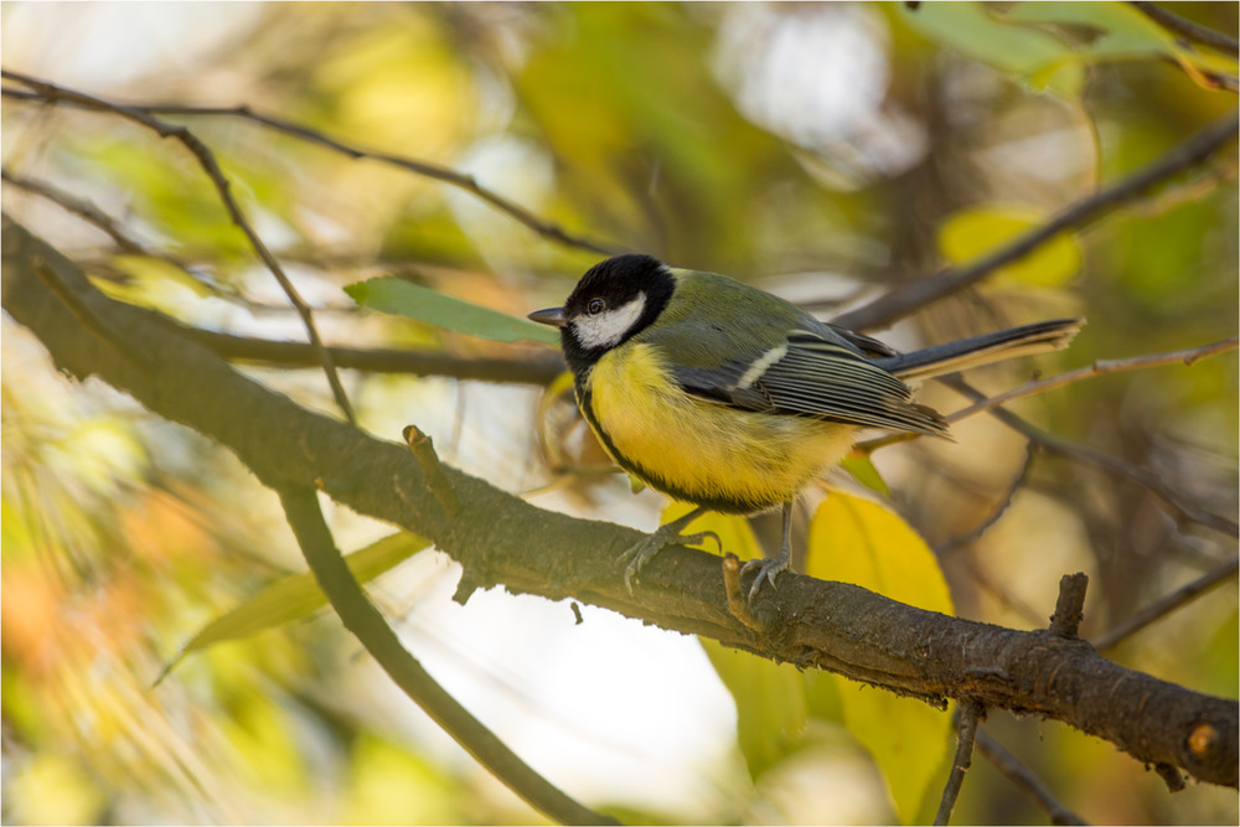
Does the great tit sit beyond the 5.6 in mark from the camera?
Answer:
yes
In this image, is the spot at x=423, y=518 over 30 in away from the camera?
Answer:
no
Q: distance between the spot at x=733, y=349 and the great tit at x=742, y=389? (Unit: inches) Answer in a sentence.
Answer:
The Euclidean distance from the spot at x=733, y=349 to the great tit at x=742, y=389 measures 0.6 in.
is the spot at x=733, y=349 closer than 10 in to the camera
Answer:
no
